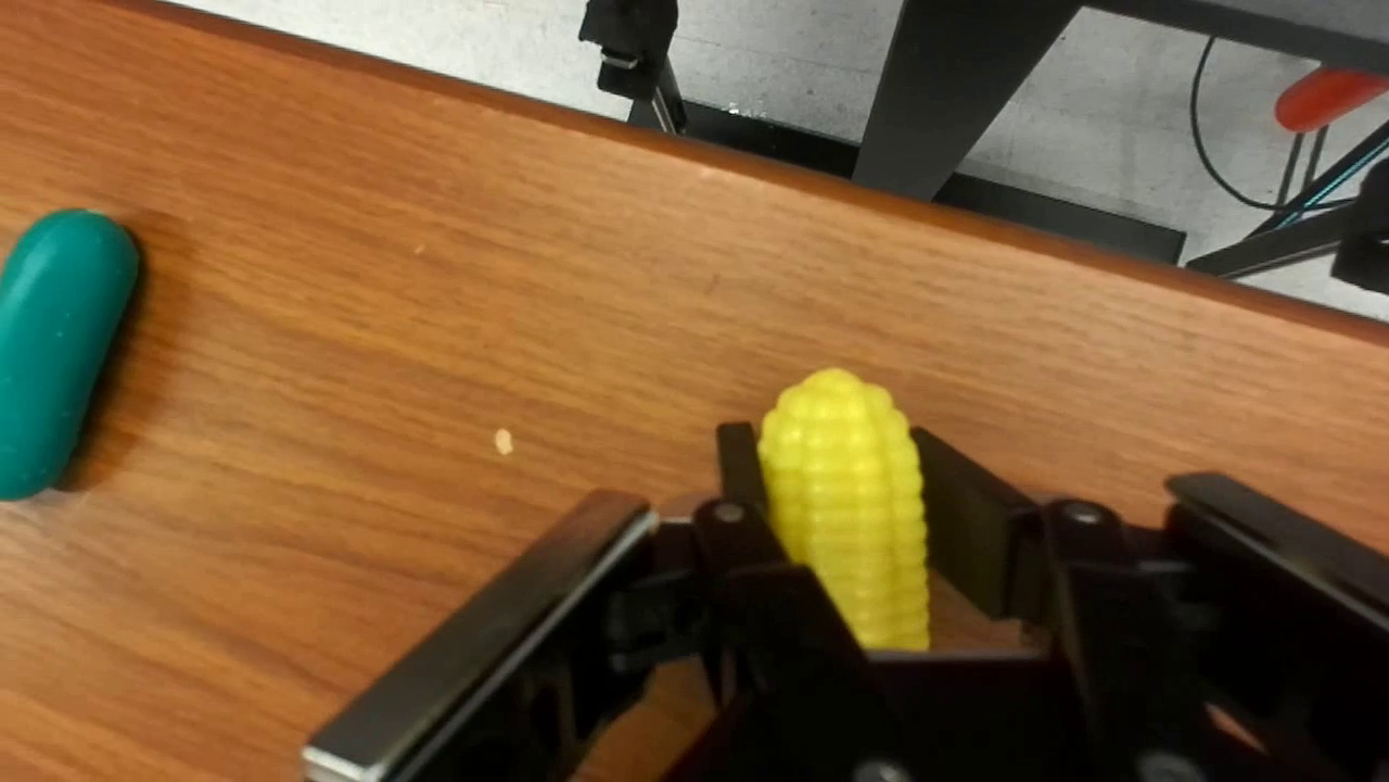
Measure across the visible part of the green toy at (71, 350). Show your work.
True size ≈ 6.2 cm
Edges: (71, 209), (71, 459)
Apparent size = 459 - 209 = 250 px
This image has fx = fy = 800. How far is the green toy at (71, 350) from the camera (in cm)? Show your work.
Distance = focal length · true size / apparent size = 800 · 6.2 / 250 = 19.8 cm
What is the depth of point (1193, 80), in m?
0.875
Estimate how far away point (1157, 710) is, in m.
0.076
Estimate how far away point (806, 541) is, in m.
0.145
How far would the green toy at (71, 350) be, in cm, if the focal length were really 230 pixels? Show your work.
Distance = focal length · true size / apparent size = 230 · 6.2 / 250 = 5.7 cm
